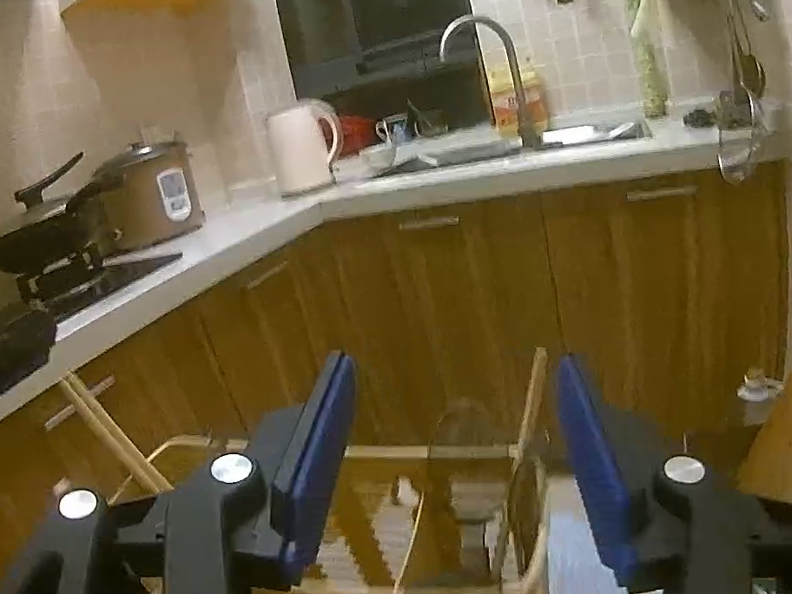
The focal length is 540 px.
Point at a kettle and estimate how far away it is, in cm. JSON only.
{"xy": [300, 158], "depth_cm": 133.7}
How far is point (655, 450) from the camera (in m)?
0.085
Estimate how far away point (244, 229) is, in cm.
105.8
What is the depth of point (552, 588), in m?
0.266
